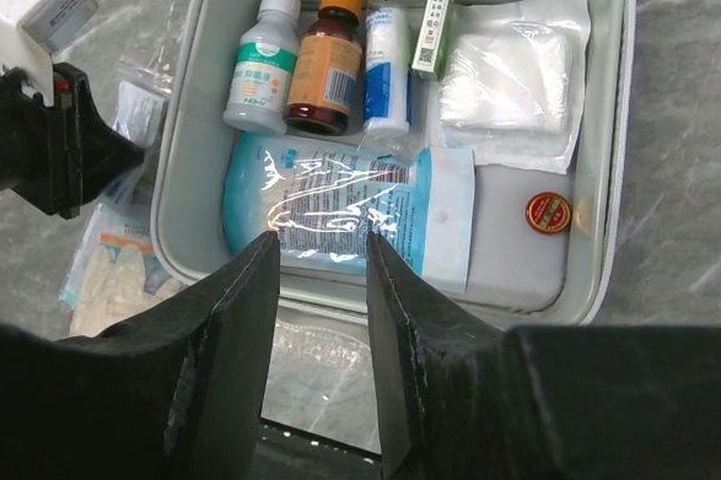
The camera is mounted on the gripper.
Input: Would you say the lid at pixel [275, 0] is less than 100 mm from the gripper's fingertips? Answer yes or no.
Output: no
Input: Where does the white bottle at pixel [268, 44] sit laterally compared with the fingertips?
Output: Probably 45 mm left.
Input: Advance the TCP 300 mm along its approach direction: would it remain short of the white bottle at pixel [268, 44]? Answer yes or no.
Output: no
